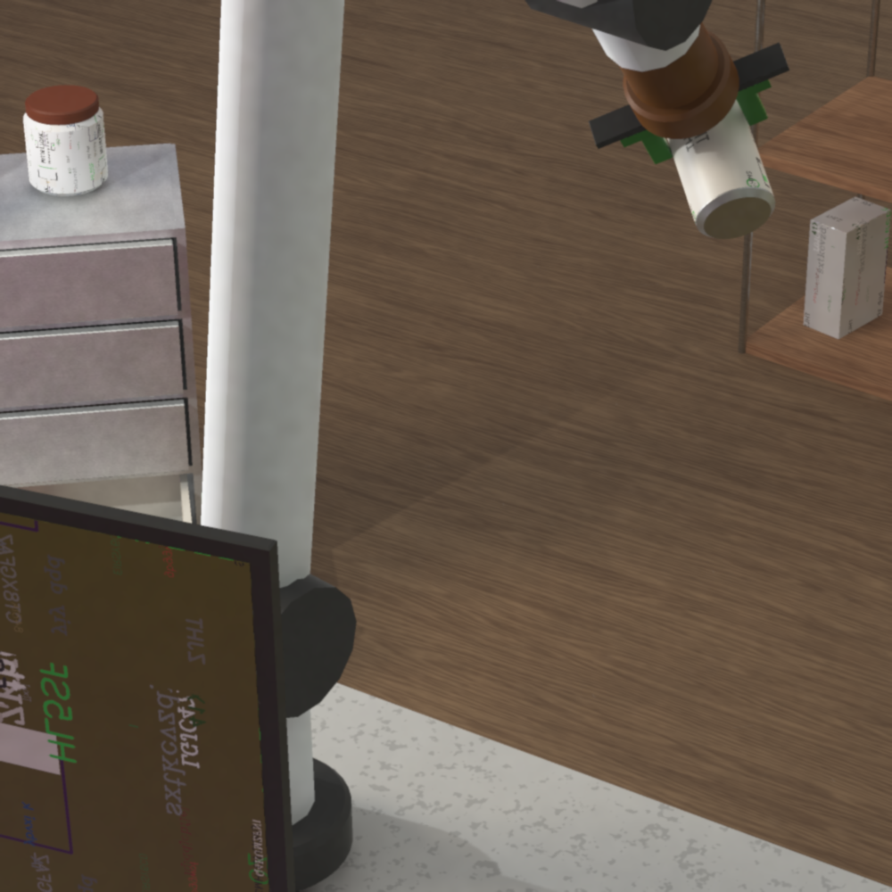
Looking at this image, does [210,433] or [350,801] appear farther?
[350,801]

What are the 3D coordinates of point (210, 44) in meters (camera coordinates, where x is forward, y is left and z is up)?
(4.538, 0.405, 0.692)

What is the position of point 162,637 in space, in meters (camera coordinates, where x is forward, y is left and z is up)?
(1.107, 0.119, -0.080)

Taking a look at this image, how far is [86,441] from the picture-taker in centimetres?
289.6

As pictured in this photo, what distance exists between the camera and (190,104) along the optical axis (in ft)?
14.161

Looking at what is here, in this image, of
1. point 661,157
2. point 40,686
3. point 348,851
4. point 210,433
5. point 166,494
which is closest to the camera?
point 40,686

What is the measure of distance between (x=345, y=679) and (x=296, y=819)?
135.1 centimetres

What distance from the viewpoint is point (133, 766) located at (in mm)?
1151

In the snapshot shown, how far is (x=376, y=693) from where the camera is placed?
2.919 metres

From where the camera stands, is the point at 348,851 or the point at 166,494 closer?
the point at 348,851

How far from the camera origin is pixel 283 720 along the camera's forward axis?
111.3 cm

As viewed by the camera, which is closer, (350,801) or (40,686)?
(40,686)

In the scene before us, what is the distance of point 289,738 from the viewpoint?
155.9cm

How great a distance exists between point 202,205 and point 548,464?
0.910 metres

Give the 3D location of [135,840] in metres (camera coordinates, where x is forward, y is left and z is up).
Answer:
(1.174, 0.139, -0.176)

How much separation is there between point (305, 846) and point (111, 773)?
43.4 centimetres

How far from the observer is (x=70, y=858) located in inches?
47.02

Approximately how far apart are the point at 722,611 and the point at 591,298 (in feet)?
2.586

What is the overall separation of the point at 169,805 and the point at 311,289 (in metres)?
0.372

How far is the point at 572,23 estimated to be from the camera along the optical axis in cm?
460.1

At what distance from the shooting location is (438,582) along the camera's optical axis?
3106mm

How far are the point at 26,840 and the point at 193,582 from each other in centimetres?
18.8

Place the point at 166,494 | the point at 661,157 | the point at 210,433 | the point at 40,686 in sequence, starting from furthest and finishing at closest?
the point at 166,494
the point at 661,157
the point at 210,433
the point at 40,686
